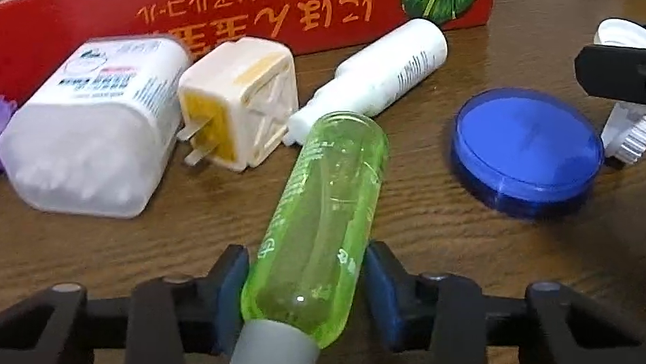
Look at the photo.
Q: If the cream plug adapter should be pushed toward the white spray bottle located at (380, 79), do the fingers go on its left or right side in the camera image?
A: left
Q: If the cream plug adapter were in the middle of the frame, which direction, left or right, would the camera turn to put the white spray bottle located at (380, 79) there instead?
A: right
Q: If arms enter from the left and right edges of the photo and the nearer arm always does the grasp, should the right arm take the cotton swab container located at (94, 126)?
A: no
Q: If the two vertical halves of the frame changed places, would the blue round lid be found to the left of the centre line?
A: yes
